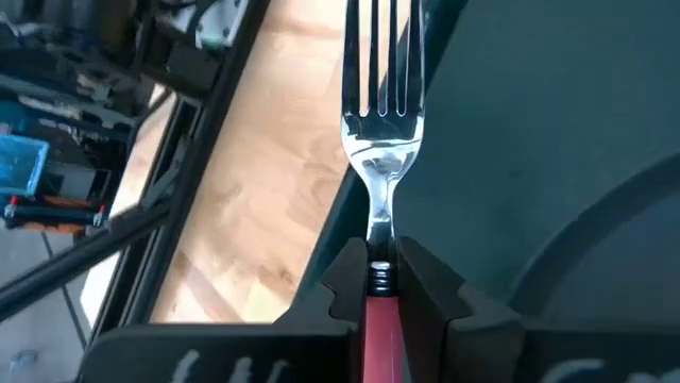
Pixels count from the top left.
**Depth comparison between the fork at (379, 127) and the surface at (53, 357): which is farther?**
The surface at (53, 357)

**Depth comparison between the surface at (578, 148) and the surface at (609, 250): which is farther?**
The surface at (578, 148)

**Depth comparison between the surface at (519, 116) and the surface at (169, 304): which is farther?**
The surface at (169, 304)

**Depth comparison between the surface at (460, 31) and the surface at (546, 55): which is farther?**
The surface at (460, 31)

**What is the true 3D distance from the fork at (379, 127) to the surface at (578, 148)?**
10.8 centimeters

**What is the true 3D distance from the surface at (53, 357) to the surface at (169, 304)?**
253.6 centimeters

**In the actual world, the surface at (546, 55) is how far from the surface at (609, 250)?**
9.6 centimeters

